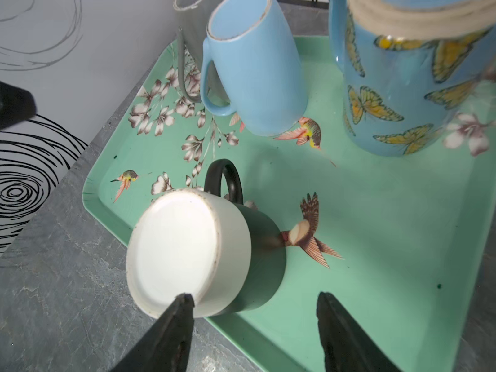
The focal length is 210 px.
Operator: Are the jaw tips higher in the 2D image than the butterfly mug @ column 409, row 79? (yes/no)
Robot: No.
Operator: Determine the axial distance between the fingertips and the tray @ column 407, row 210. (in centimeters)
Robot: 8.1 cm or so.
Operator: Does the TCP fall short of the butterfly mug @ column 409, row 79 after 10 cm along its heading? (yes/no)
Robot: no
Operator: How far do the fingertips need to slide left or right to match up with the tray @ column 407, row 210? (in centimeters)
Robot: About 12.7 cm right.
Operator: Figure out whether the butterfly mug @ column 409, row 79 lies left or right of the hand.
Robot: It's right for the butterfly mug @ column 409, row 79.
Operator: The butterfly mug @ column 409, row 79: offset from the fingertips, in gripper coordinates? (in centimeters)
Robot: You'd move 8.8 cm right, 8.4 cm up and 6.6 cm forward.
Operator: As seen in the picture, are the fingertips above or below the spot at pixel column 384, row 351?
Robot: In the picture, the fingertips are above the spot at pixel column 384, row 351.
